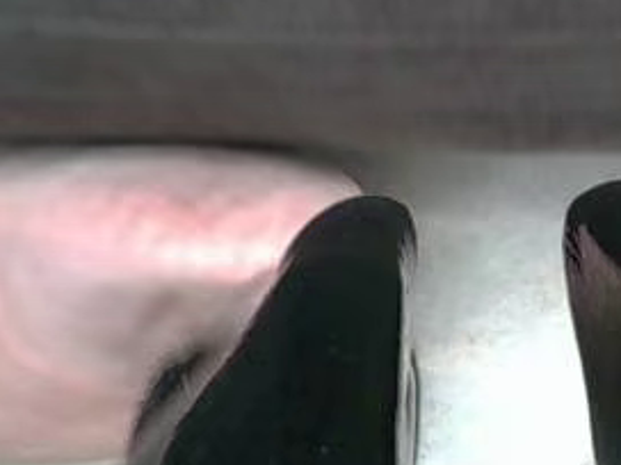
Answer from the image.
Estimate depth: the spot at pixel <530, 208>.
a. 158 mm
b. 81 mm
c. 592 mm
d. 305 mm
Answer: c. 592 mm
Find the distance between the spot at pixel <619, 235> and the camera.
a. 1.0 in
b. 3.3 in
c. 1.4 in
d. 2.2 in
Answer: b. 3.3 in
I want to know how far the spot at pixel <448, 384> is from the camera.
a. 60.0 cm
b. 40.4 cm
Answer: a. 60.0 cm
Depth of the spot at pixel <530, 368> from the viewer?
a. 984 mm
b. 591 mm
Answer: b. 591 mm
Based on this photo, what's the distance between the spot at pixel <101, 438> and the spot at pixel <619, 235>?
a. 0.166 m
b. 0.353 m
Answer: b. 0.353 m
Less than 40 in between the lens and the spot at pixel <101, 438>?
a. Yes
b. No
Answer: a. Yes
